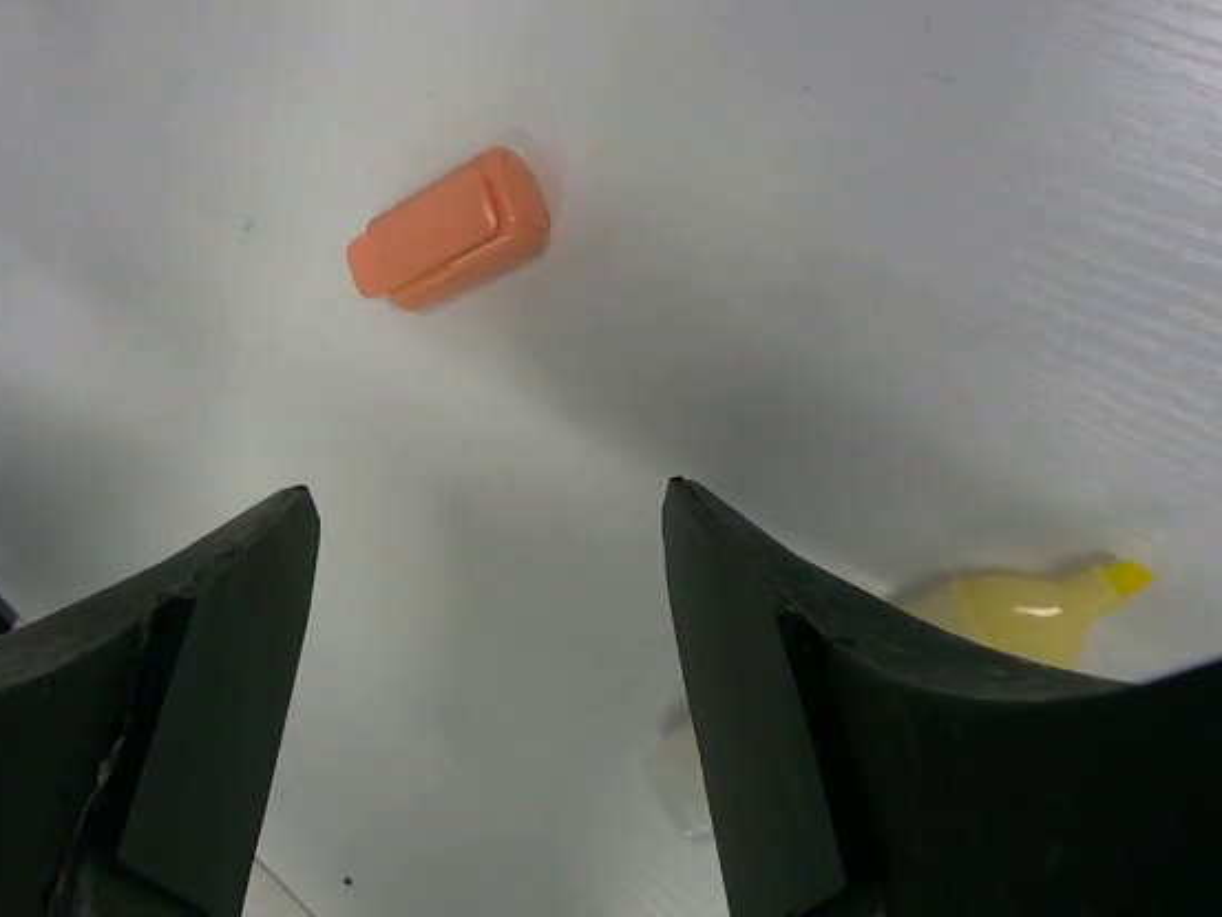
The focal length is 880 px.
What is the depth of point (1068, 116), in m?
0.14
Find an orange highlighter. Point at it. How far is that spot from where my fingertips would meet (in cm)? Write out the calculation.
Where the fingertips would meet: at (488, 506), depth ≈ 14.9 cm
Orange highlighter: at (478, 222), depth ≈ 18.5 cm
Forward = object depth − fingertip depth = 18.5 − 14.9 = 3.6 cm
Right of the fingertips ≈ -0.3 cm
Down from the fingertips ≈ -5.5 cm
Total distance = √(forward² + right² + down²) = √(3.6² + (-0.3)² + (-5.5)²) = 6.6 cm
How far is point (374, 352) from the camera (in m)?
0.22
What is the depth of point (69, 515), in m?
0.30
